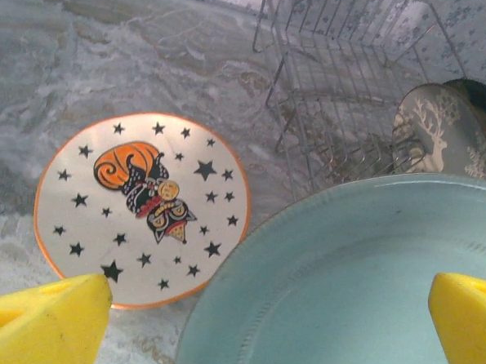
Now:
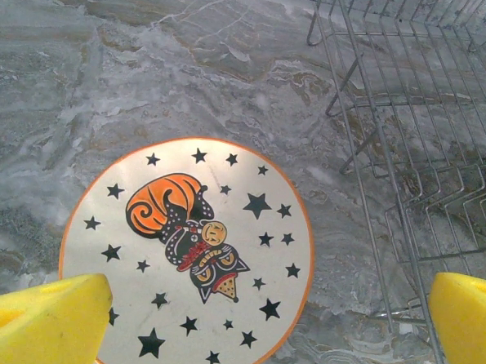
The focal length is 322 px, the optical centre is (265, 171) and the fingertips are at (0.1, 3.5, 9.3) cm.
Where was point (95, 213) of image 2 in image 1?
[66, 167]
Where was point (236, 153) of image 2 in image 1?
[189, 128]
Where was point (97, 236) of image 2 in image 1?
[68, 187]
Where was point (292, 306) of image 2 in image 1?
[230, 247]
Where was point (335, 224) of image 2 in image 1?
[269, 190]
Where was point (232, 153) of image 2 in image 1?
[186, 128]
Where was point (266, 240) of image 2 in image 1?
[212, 197]
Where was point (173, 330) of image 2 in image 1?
[131, 262]
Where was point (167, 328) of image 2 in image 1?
[126, 260]
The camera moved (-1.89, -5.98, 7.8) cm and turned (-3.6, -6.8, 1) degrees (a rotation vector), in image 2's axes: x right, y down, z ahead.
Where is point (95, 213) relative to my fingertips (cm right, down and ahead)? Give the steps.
In image 1: (66, 167)
Lens distortion: small
Without the rotation = (66, 167) rotated by (3.6, 6.8, -1) degrees = (115, 151)
Disparity in y = 151 - 213 = -62 px
Pixels from centre = 151 - 171 = -20 px
Depth = (focal length * move down - pixels from centre * move ahead) / disparity = (322 * (-5.98) - (-20) * 7.8) / (-62) = (-1925.56 - (-156)) / (-62) = -1769.56 / (-62) = 28.5 cm
Right of the camera: about -15.2 cm
Down from the camera: about 3.8 cm
Offset = (right, down, depth) - fingertips = (-15.2, 3.8, 28.5) - (0.1, 3.5, 9.3) = (-15.3, 0.3, 19.2) cm
Between the fingers? no
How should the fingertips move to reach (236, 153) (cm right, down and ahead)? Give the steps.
In image 1: (189, 128)
Lens distortion: small
Without the rotation = (189, 128) rotated by (3.6, 6.8, -1) degrees = (227, 109)
Disparity in y = 109 - 153 = -44 px
Pixels from centre = 109 - 171 = -62 px
Depth = (focal length * move down - pixels from centre * move ahead) / disparity = (322 * (-5.98) - (-62) * 7.8) / (-44) = (-1925.56 - (-483.6)) / (-44) = -1441.96 / (-44) = 32.8 cm
Right of the camera = (x - centre x) * depth / focal length = (236 - 265) * 32.8 / 322 = -3.0 cm
Down from the camera = (y - centre y) * depth / focal length = (153 - 171) * 32.8 / 322 = -1.8 cm
Offset = (right, down, depth) - fingertips = (-3.0, -1.8, 32.8) - (0.1, 3.5, 9.3) = (-3.1, -5.3, 23.5) cm
Between the fingers? no
